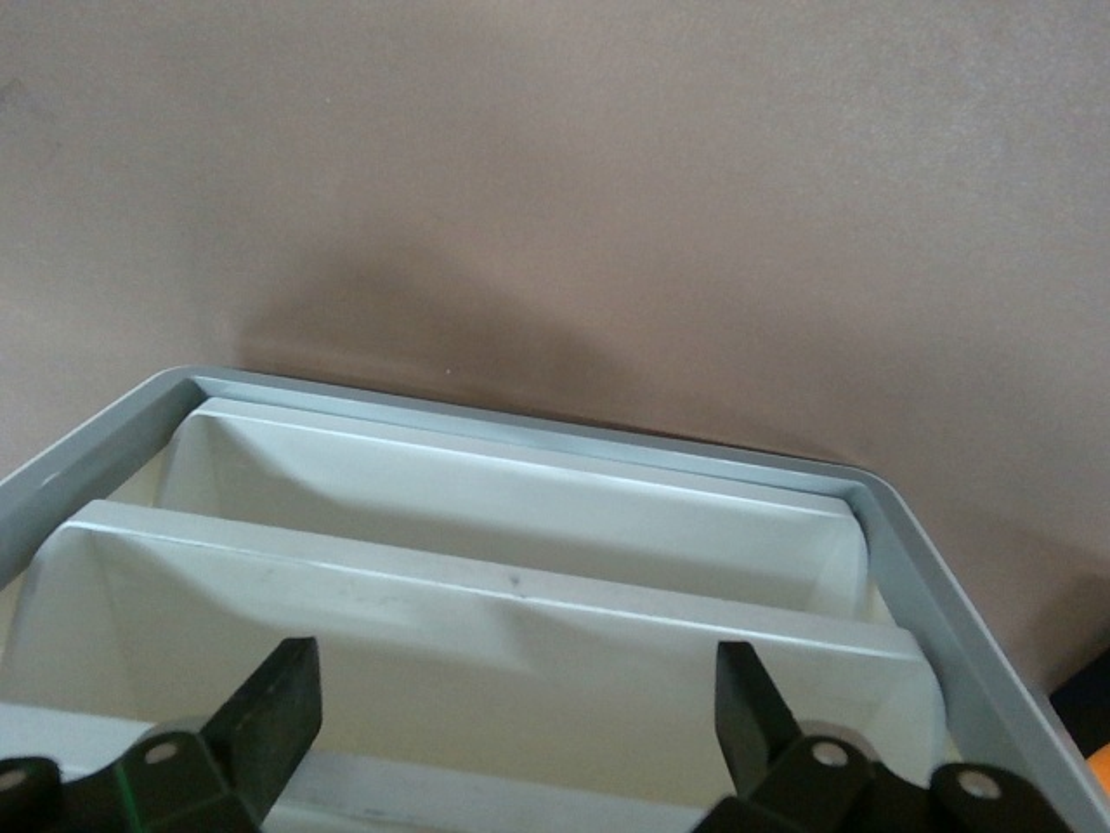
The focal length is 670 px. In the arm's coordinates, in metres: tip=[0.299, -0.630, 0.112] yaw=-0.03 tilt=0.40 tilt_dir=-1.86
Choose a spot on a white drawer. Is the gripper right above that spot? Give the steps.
White drawer: at (503, 599)
Spot straight below the gripper: (518, 678)
Error right in the image ~ -0.008 m
Error up in the image ~ 0.001 m
Image right, in the arm's axes = (cos(yaw), sin(yaw)) = (cos(-0.03), sin(-0.03)) = (1.000, -0.030)
Image up, in the arm's axes = (-sin(yaw), cos(yaw)) = (0.030, 1.000)
Move = error right * image right + error up * image up = -0.008 * (1.000, -0.030) + 0.001 * (0.030, 1.000) = (-0.008, 0.001) m
New position = tip + move = (0.299, -0.630) + (-0.008, 0.001) = (0.291, -0.629) m
Distance to move = sqrt((-0.008)**2 + 0.001**2) = 0.008 m
Lined up (within 0.02 m)? 0.008 < 0.02, so yes
